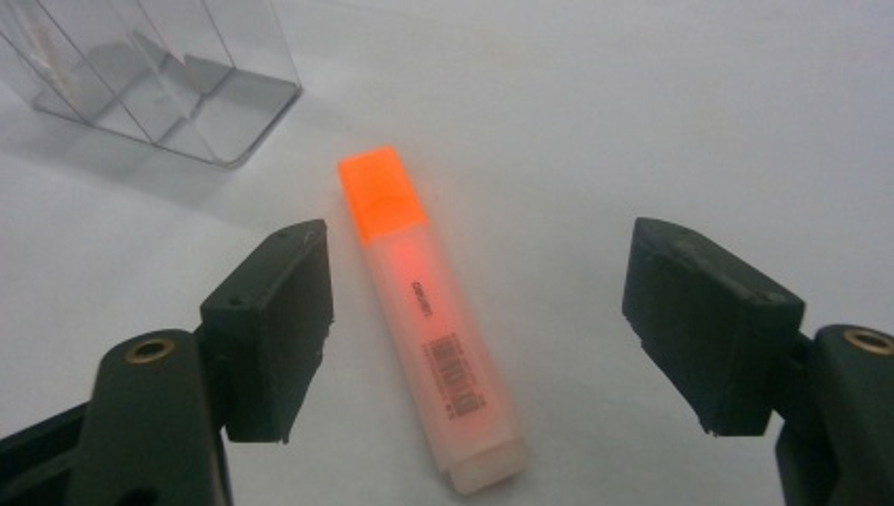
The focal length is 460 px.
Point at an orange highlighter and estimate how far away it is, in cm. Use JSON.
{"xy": [464, 403], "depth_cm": 12.4}
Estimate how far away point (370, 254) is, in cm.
15.4
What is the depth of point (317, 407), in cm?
14.0
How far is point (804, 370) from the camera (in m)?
0.066
